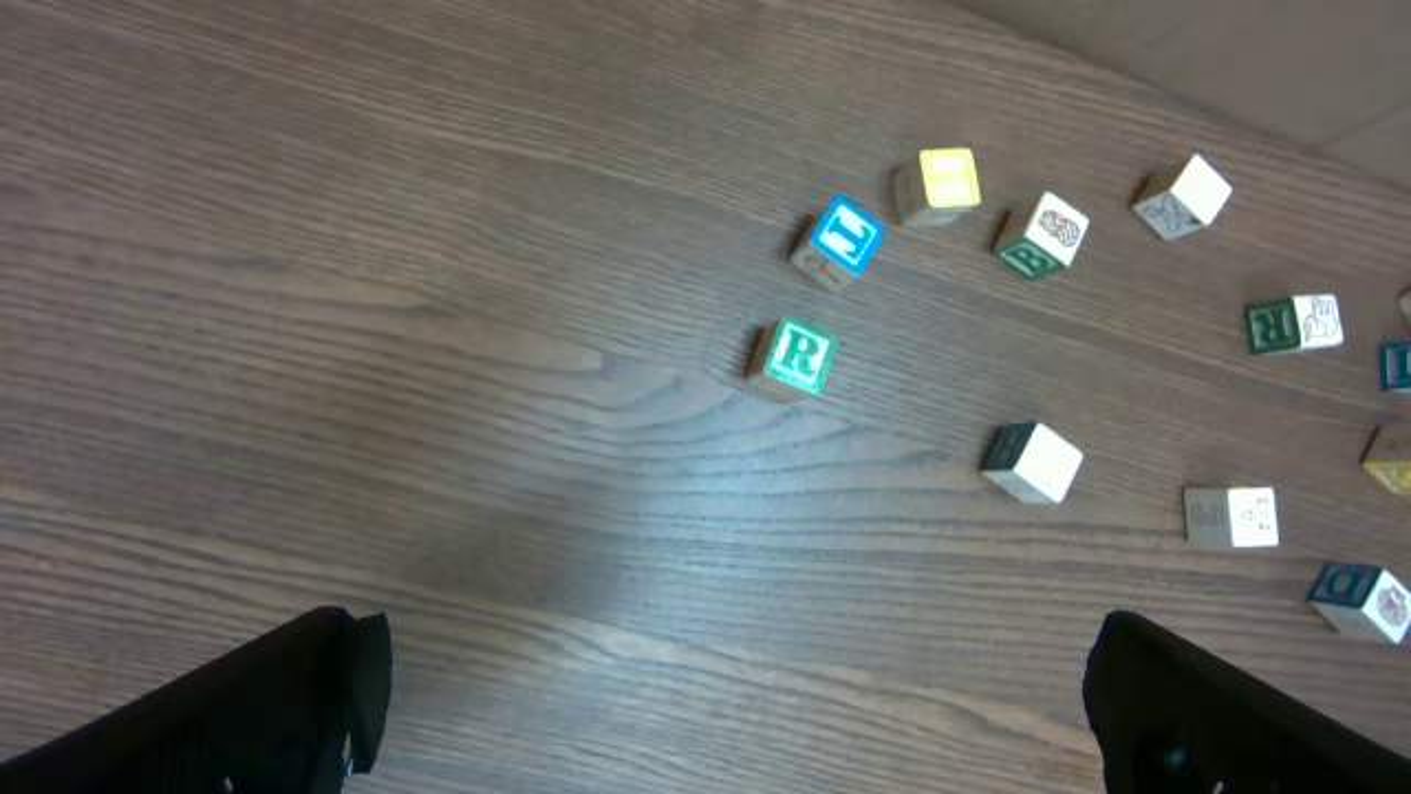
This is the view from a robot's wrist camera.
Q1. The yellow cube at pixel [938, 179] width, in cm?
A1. roughly 4.1 centimetres

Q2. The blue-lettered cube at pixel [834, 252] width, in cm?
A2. roughly 3.2 centimetres

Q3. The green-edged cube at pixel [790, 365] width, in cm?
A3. roughly 3.4 centimetres

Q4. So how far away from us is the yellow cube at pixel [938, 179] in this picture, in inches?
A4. Approximately 14.2 inches.

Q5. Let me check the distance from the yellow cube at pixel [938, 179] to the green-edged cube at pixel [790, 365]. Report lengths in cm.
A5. Just about 12.6 centimetres.

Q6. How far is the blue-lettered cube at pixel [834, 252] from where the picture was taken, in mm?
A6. Maybe 343 millimetres.

